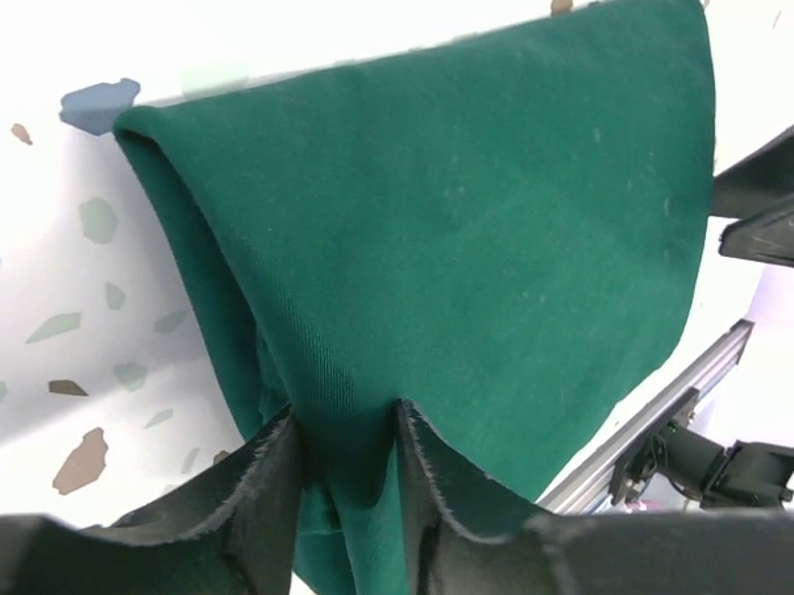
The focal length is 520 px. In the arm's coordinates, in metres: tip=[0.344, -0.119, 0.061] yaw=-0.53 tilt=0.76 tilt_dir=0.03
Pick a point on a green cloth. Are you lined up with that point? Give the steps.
Green cloth: at (458, 229)
Going straight down, the gripper lands at: (352, 404)
Error right in the image ≈ 0.041 m
Error up in the image ≈ 0.044 m
Image right, in the arm's axes = (cos(yaw), sin(yaw)) = (cos(-0.53), sin(-0.53)) = (0.863, -0.506)
Image up, in the arm's axes = (-sin(yaw), cos(yaw)) = (0.506, 0.863)
Move = error right · image right + error up · image up = 0.041 · (0.863, -0.506) + 0.044 · (0.506, 0.863) = (0.058, 0.017) m
Goal = tip + move = (0.344, -0.119) + (0.058, 0.017) = (0.402, -0.102) m
Distance to move = √(0.058² + 0.017²) = 0.060 m
Lined up (within 0.02 m)? 0.060 ≥ 0.02, so no
